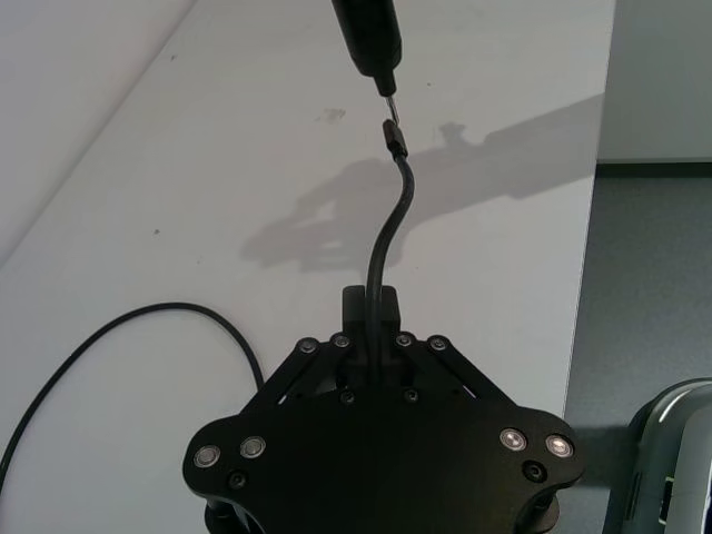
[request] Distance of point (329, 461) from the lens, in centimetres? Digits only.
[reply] 9.7
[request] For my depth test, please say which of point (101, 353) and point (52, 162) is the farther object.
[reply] point (52, 162)
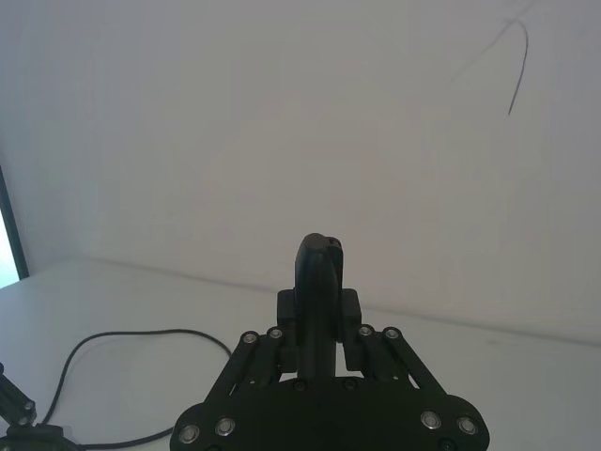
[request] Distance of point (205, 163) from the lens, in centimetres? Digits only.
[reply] 64.0
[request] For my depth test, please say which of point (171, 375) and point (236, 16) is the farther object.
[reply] point (236, 16)
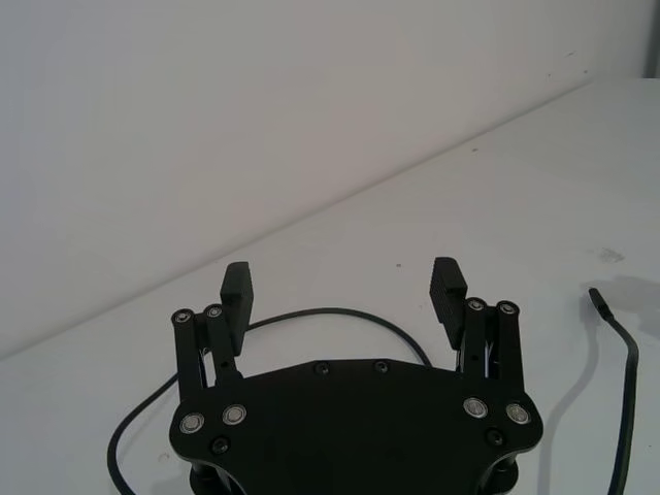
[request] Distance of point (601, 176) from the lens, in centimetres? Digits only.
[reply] 53.0
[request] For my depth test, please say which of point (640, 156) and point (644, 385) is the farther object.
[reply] point (640, 156)
